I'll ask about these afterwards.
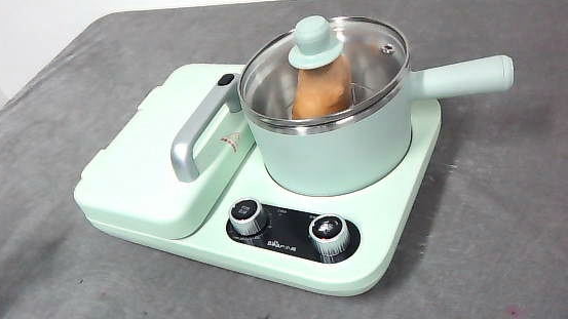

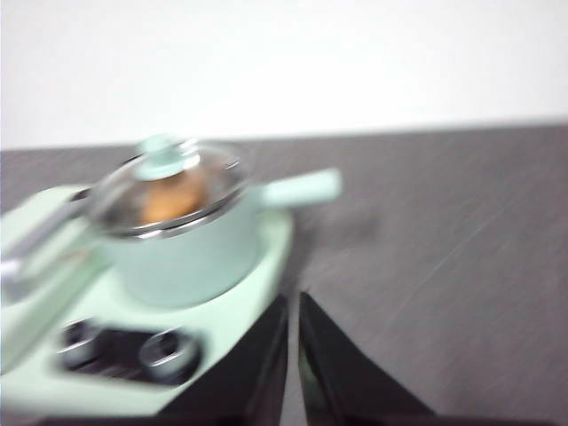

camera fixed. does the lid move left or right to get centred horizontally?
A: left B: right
B
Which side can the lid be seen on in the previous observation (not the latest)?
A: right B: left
A
